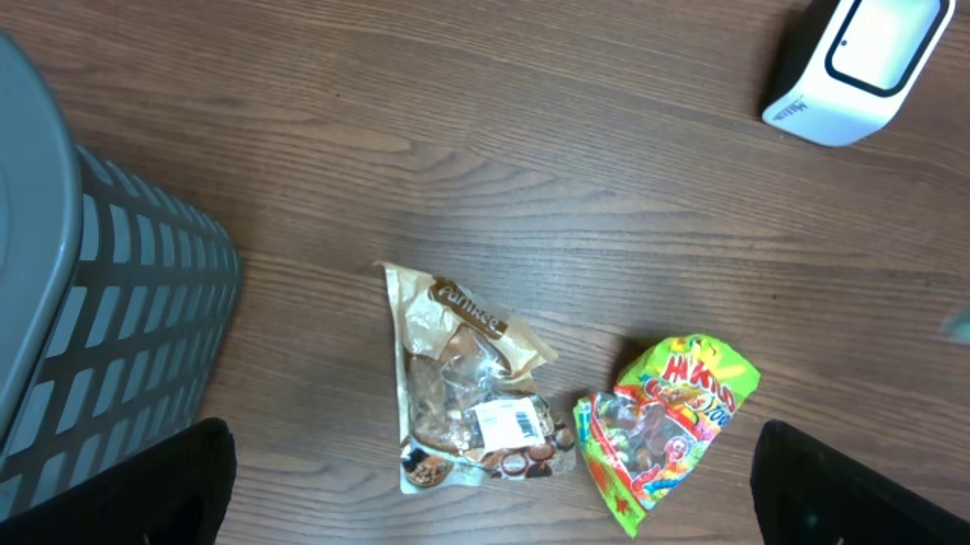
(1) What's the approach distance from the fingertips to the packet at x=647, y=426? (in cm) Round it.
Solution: 23 centimetres
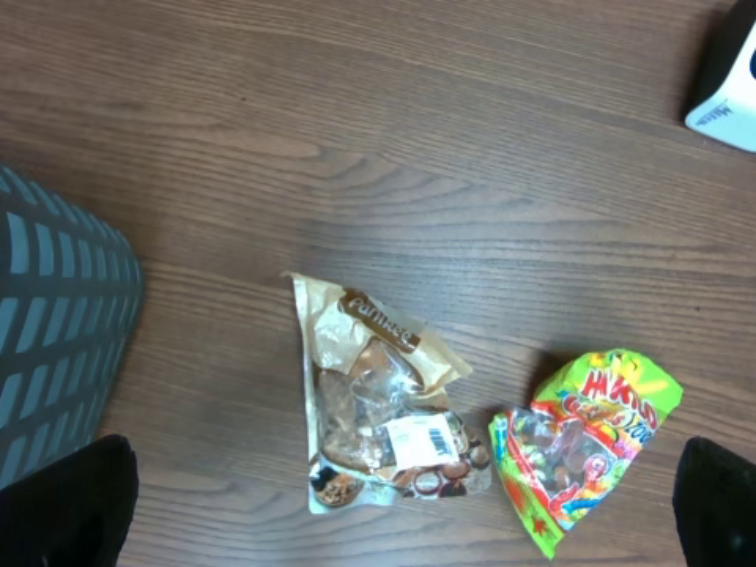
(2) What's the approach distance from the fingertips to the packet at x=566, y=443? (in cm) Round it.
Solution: 23 centimetres
